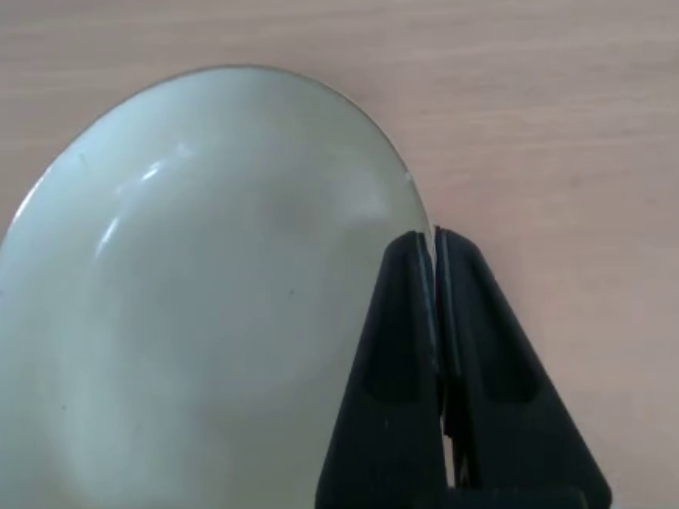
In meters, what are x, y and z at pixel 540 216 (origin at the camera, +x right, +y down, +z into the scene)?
(0.078, -0.015, 0.188)

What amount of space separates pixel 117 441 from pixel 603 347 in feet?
0.518

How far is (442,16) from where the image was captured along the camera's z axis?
0.248 metres

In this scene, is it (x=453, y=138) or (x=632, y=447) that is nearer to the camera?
(x=632, y=447)

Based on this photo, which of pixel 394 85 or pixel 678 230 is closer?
pixel 678 230

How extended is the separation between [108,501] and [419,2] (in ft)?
0.819

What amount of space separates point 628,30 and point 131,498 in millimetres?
267

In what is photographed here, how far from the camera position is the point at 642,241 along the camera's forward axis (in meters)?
0.175

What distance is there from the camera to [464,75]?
22.8 cm

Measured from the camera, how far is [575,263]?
6.97 inches

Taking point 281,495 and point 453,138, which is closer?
point 281,495

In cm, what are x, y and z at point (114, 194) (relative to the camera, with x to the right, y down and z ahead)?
(-7.5, -2.0, 18.1)

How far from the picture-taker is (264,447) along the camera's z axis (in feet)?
0.505

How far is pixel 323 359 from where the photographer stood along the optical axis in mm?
156

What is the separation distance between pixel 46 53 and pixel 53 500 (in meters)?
0.255

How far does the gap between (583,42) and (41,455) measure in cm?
25.9

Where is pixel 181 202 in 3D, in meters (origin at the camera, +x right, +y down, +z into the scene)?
(-0.053, -0.018, 0.180)

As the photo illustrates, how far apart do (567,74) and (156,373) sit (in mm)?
204

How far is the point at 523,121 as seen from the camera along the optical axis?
8.25 inches

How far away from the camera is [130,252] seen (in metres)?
0.180

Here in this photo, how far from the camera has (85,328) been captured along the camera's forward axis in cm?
17.2
